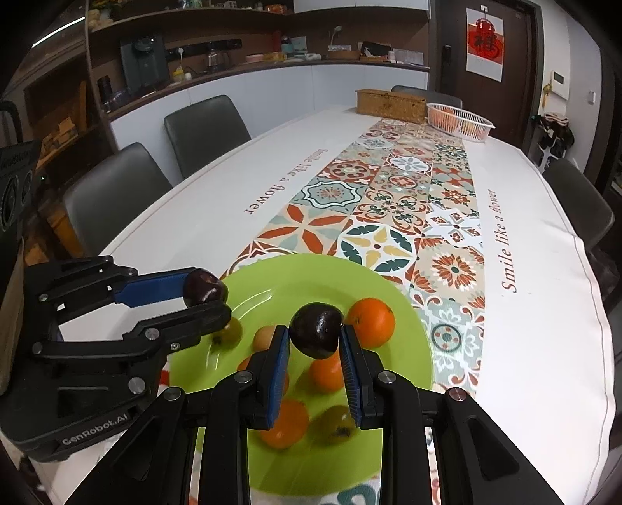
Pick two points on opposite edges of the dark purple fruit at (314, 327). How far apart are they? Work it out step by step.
Real size ≈ 2.8 cm
Edge pixels: (309, 356), (320, 302)
Size in pixels = √((320 - 309)² + (356 - 302)²) = 55 px
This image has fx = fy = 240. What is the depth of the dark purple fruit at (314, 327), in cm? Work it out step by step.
Distance from the camera = focal length × real size / size in pixels = 240 × 2.8 / 55 = 12.2 cm
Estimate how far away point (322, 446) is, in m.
0.14
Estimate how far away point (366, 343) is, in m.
0.17
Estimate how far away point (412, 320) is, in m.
0.19
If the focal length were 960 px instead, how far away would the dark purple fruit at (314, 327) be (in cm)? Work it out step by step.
Distance from the camera = focal length × real size / size in pixels = 960 × 2.8 / 55 = 48.9 cm
